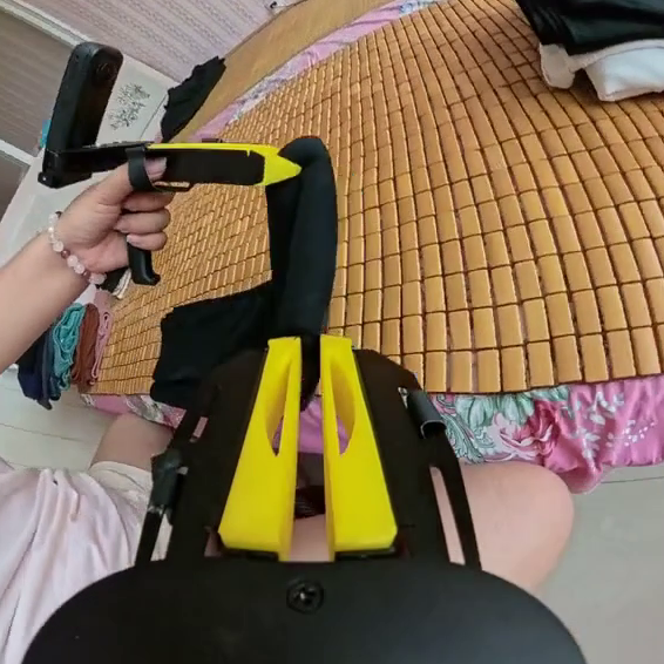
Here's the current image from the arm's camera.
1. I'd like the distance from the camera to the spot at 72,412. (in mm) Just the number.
1256
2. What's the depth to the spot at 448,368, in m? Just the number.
0.310
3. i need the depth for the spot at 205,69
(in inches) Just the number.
53.3
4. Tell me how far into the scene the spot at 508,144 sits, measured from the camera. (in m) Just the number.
0.336
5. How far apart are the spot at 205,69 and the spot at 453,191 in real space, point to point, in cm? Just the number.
176.4
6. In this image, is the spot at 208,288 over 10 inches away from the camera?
yes
